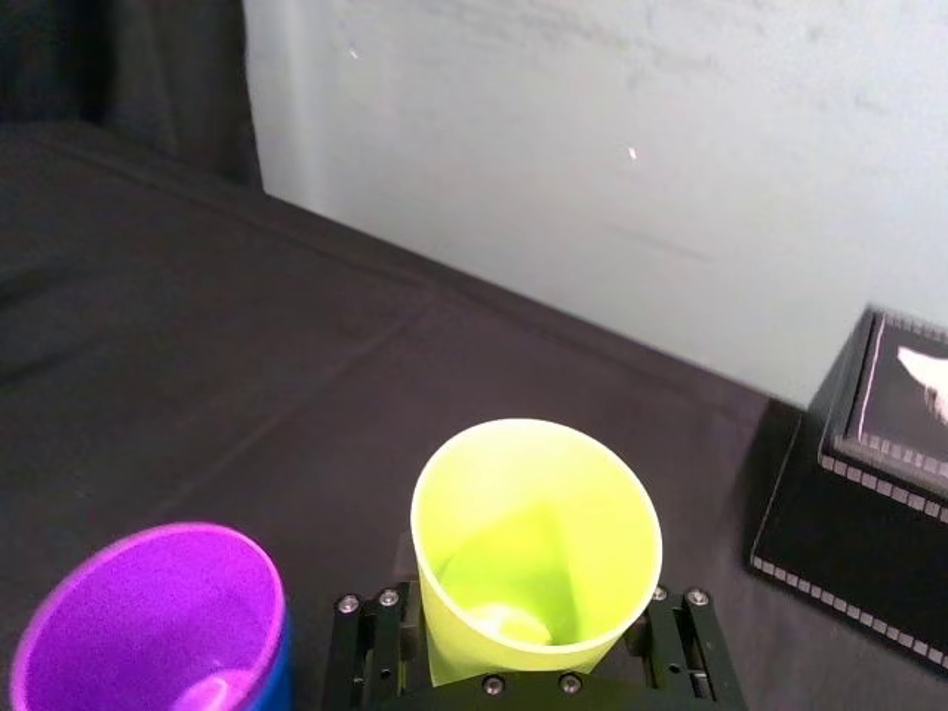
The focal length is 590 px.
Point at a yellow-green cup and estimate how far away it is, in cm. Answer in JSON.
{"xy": [538, 536], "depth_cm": 17.5}
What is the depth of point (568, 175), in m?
0.68
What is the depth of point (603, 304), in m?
0.74
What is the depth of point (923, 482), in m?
0.22
